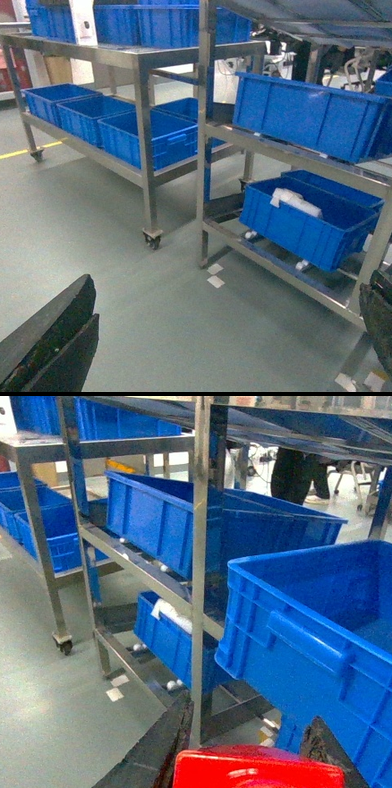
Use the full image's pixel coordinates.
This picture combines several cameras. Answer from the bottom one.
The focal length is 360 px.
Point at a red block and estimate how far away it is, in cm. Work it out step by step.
Location: (257, 782)
Opposite edges: (173, 779), (343, 779)
Span in pixels = 343 - 173 = 170 px
True span ≈ 3.1 cm
Depth = focal length × true span / span in pixels = 360 × 3.1 / 170 = 6.6 cm
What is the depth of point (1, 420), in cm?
155.8
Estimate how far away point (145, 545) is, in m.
0.959
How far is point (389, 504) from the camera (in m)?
1.069
